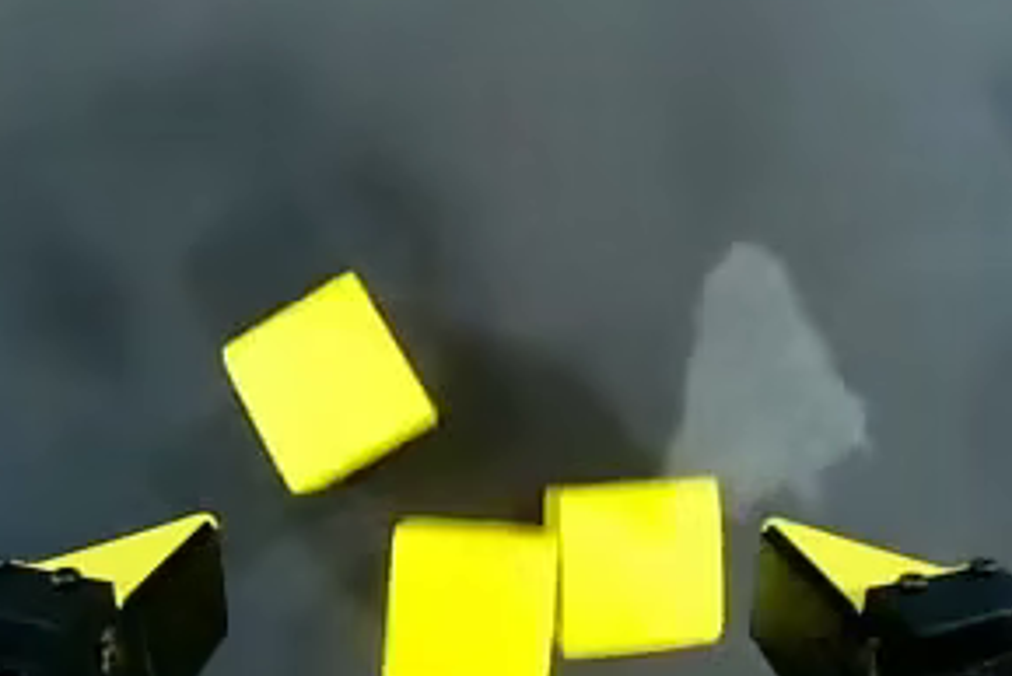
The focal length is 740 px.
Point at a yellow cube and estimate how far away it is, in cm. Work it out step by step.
Pixel: (330, 394)
Edge pixels: (282, 308), (368, 460)
Span in pixels = √((368 - 282)² + (460 - 308)²) = 175 px
Physical span ≈ 3.3 cm
Depth = focal length · physical span / span in pixels = 740 · 3.3 / 175 = 14.0 cm
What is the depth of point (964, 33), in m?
0.198
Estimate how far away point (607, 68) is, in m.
0.188
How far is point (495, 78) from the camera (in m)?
0.186
